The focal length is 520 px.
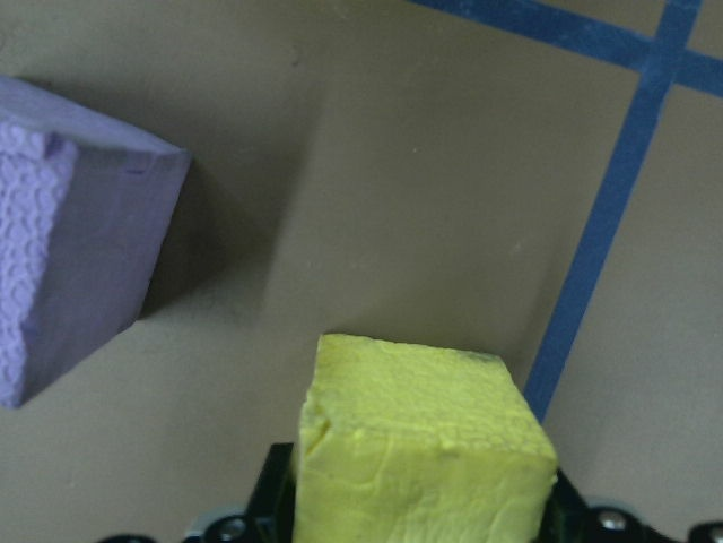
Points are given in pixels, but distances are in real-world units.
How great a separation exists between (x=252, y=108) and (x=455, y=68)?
0.061 meters

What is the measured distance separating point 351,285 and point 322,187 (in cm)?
3.3

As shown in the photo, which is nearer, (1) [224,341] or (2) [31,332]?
(2) [31,332]

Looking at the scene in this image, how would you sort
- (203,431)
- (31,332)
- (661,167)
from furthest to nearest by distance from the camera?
1. (203,431)
2. (661,167)
3. (31,332)

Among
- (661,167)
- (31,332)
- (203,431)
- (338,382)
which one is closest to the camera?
(31,332)

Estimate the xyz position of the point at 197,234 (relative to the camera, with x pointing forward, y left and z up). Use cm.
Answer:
(16.5, 5.3, 1.1)

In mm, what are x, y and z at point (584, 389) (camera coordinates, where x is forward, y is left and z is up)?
(175, -73, -40)

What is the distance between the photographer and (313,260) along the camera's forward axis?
16.6cm

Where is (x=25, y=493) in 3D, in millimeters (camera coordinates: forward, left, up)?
(186, 122, -80)

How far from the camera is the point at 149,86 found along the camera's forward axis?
15.5 cm

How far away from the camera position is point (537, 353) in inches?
6.80

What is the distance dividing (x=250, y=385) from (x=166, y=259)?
0.050 meters

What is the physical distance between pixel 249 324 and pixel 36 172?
0.086 metres

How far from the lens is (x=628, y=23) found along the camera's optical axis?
0.150 m

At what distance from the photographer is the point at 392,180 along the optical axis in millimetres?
161

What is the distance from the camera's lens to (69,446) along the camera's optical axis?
0.595ft

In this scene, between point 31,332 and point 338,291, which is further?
point 338,291

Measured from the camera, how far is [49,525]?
189 millimetres

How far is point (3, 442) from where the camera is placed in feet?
0.595

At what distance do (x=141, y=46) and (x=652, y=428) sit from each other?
0.670 ft

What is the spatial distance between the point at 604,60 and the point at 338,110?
0.079 meters

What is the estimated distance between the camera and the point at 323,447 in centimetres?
11.6

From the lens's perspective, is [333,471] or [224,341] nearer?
[333,471]
